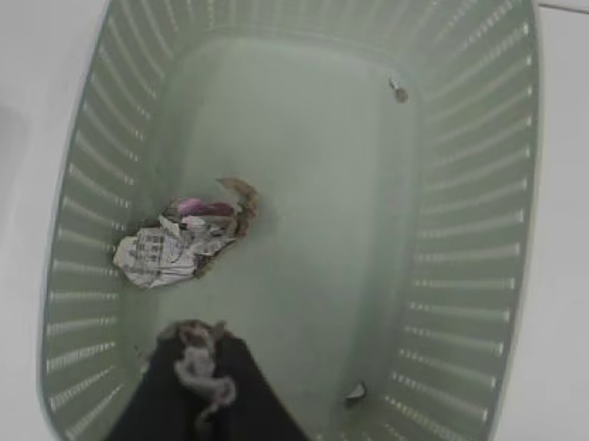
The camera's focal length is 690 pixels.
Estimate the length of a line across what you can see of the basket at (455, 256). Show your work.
Physical size ≈ 15.9 cm
Opposite edges: (68, 145), (528, 242)
Size in the image = √((528 − 68)² + (242 − 145)²) = 470 px
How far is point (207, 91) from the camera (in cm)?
33.4
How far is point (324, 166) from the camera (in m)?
0.328
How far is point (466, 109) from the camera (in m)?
0.289
